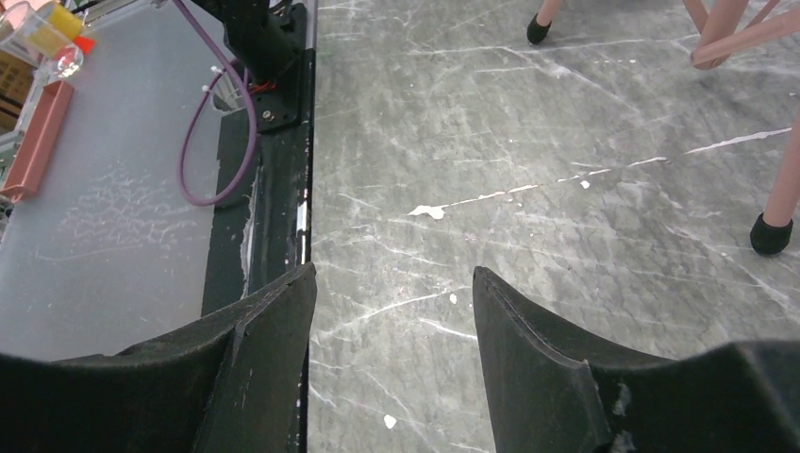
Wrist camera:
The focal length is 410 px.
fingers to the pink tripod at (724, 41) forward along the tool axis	7 inches
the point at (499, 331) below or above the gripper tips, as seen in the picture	below
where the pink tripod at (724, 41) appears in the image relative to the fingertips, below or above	above
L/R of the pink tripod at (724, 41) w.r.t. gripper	right
